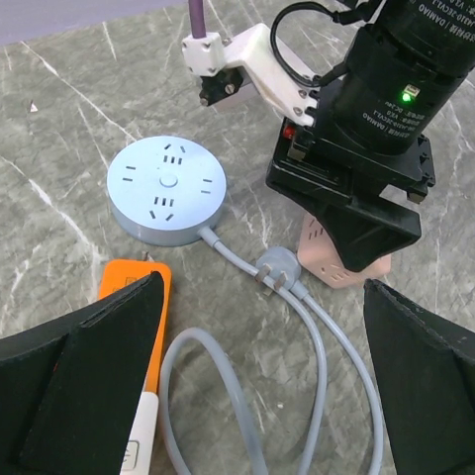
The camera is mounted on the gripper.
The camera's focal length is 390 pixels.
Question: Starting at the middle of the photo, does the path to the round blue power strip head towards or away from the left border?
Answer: Towards.

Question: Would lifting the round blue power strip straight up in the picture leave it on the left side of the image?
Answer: Yes.

